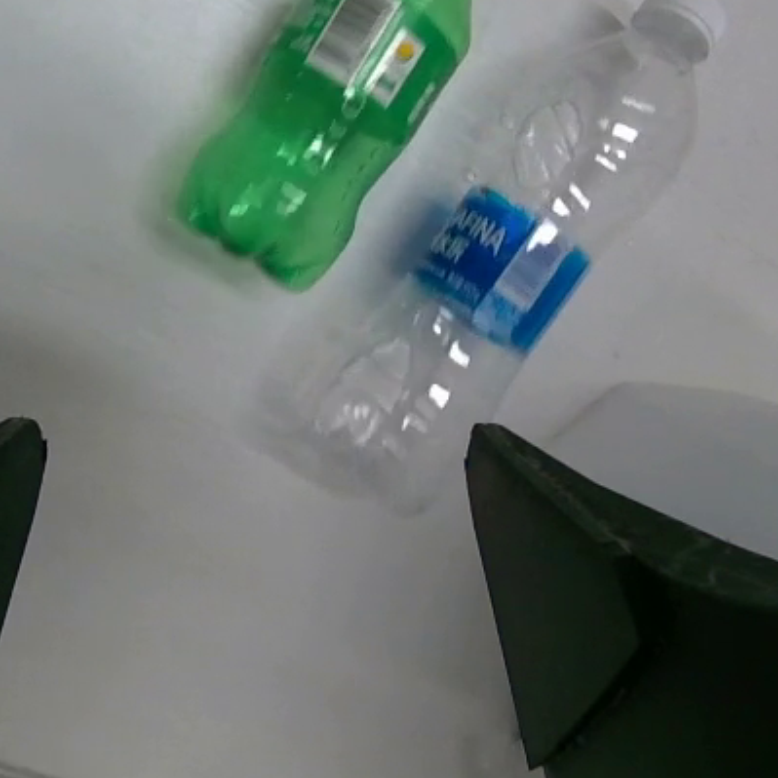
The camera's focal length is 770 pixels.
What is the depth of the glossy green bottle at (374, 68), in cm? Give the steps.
True size ~ 5.6 cm
Endpoints: (289, 14), (432, 104)
Size in pixels = sqrt((432 - 289)**2 + (104 - 14)**2) = 169 px
Distance = focal length * true size / size in pixels = 770 * 5.6 / 169 = 25.5 cm
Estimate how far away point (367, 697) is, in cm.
38.2
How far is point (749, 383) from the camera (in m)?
0.386
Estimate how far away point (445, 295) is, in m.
0.282
